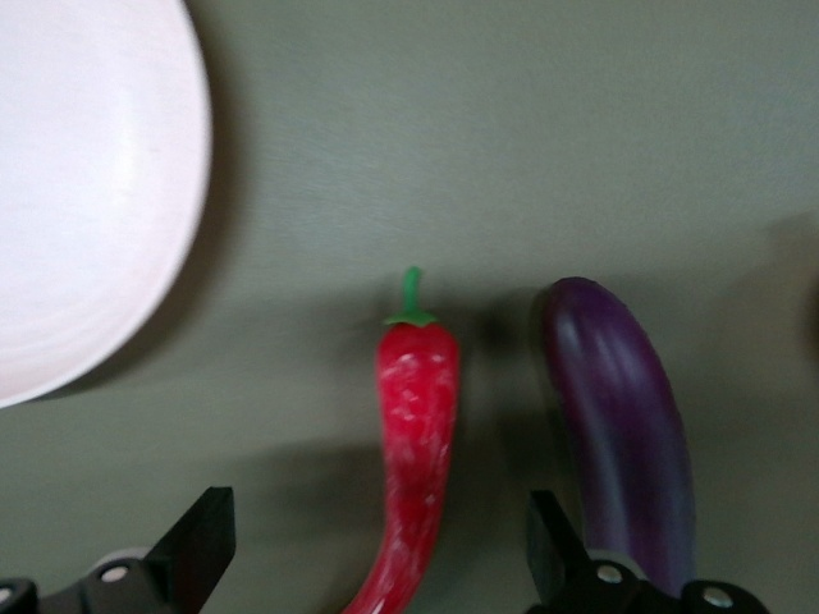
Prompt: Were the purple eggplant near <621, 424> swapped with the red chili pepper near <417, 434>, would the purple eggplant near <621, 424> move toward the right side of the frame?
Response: no

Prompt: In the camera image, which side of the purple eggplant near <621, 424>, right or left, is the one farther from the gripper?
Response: right

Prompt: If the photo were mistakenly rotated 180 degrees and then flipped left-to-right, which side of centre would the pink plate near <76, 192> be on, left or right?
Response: left

